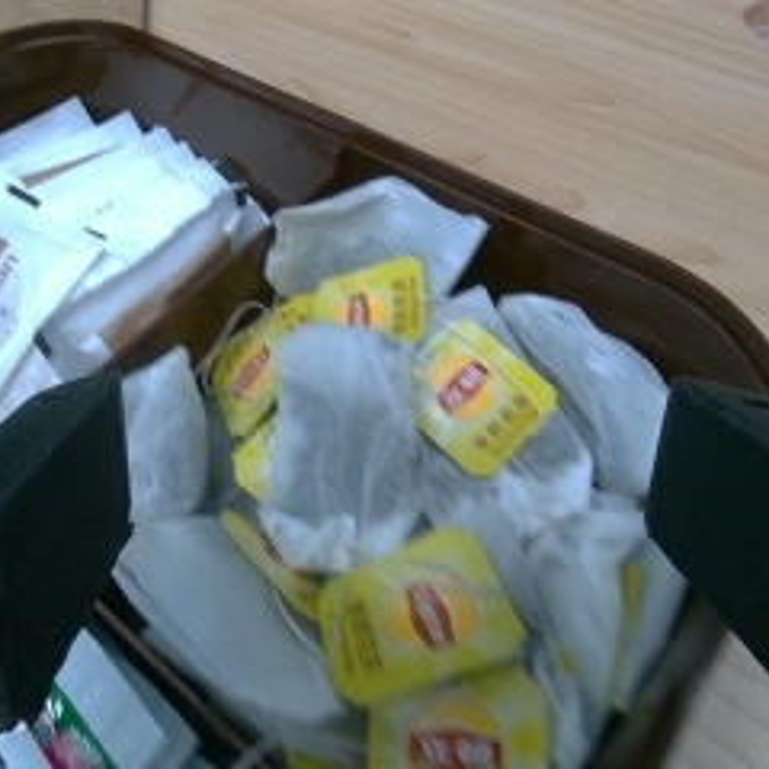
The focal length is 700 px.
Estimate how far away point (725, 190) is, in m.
0.25
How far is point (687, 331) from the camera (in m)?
0.15
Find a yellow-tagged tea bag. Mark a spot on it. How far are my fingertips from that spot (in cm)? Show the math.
Where the fingertips would meet: pixel (373, 437), depth ≈ 11.2 cm
Yellow-tagged tea bag: pixel (421, 626), depth ≈ 11.7 cm
Forward = object depth - fingertip depth = 11.7 - 11.2 = 0.5 cm
Right of the fingertips ≈ 0.8 cm
Down from the fingertips ≈ 3.2 cm
Straight-line distance = sqrt(forward^2 + right^2 + down^2) = sqrt(0.5^2 + 0.8^2 + 3.2^2) = 3.3 cm
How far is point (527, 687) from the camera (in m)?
0.11
